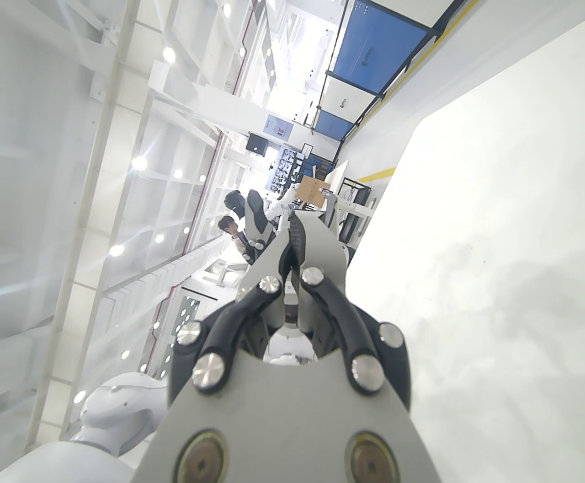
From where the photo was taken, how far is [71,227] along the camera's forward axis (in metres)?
2.839

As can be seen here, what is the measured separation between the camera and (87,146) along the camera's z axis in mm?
2727

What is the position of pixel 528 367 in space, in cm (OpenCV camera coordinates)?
(20.9, 12.3, 18.4)

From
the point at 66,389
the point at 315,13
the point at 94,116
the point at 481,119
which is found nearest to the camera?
the point at 481,119

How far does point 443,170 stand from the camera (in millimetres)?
393

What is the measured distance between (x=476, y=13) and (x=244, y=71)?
5.112m

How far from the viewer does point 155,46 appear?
8.888 feet

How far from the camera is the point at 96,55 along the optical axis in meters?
2.441

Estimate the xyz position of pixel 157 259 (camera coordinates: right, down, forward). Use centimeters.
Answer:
(-321.8, 66.4, 473.8)

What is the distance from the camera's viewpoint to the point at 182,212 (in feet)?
16.271

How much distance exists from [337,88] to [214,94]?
2123 millimetres

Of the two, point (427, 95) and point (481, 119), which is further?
point (427, 95)

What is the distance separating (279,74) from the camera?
550.8 cm

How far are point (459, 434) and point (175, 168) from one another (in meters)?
5.350

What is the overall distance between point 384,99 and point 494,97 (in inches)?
142.41

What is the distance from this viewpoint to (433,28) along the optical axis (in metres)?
2.042

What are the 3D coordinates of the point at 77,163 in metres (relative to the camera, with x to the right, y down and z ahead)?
(-2.920, -0.891, 2.682)

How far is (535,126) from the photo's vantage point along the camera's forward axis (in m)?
0.255

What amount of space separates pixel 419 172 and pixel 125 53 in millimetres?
3979

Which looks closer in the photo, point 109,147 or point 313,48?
point 109,147

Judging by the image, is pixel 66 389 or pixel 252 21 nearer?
pixel 66 389

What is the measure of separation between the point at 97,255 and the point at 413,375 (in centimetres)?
408.8

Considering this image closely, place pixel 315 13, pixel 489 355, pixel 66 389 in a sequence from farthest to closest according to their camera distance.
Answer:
1. pixel 315 13
2. pixel 66 389
3. pixel 489 355
